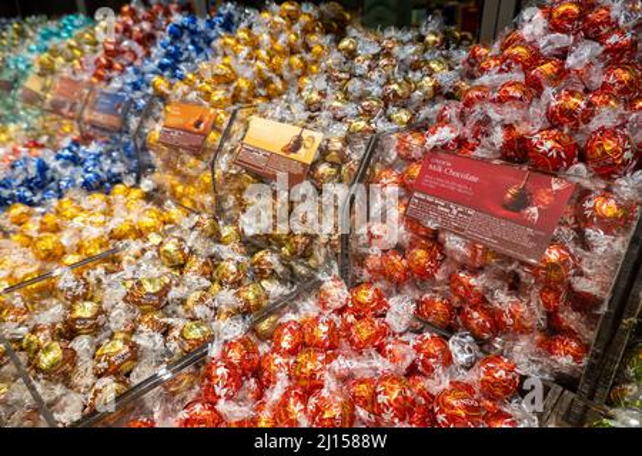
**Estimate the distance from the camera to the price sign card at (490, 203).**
17.1 inches

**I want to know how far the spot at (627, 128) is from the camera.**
16.5 inches

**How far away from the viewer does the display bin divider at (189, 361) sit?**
18.6 inches

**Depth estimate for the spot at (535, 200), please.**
16.3 inches

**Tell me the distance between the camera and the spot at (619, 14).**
18.7 inches

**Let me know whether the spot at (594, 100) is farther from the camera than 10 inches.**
yes

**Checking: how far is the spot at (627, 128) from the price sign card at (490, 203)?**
4.2 inches

